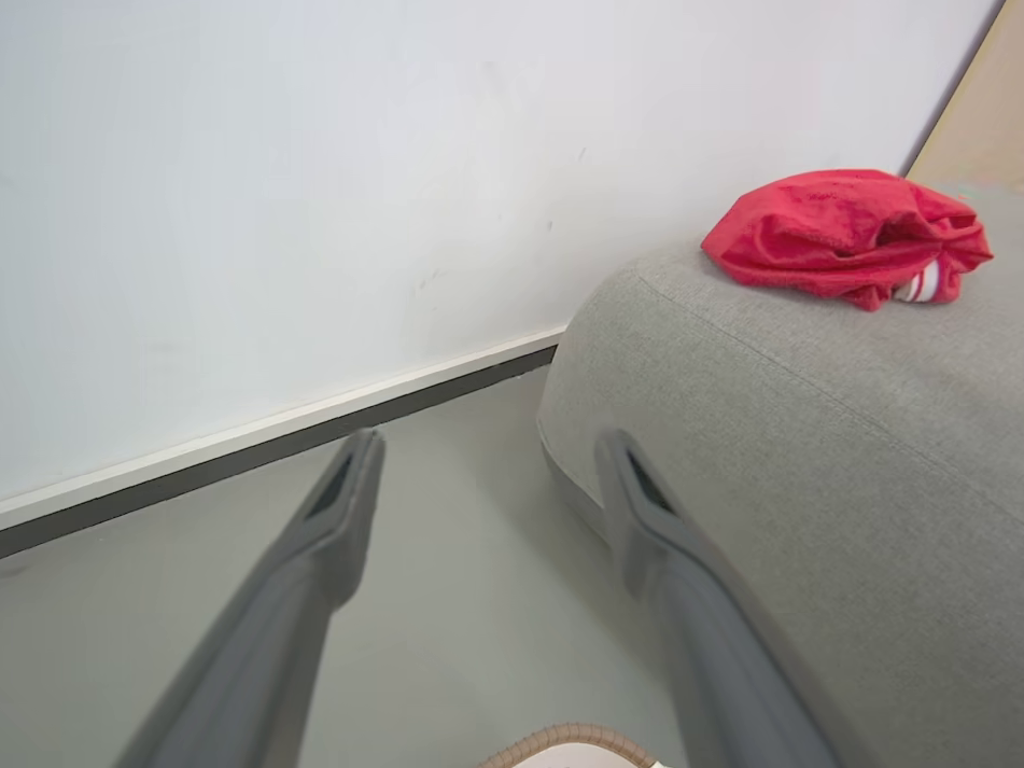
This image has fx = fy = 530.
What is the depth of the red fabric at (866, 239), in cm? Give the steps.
Physical size ≈ 19.8 cm
Edges: (730, 210), (979, 263)
Size in the image = √((979 − 730)² + (263 − 210)²) = 255 px
Depth = focal length × physical size / size in the image = 530 × 19.8 / 255 = 41.2 cm
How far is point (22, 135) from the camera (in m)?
0.360
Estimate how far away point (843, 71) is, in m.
0.882
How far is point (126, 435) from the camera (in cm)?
54.3
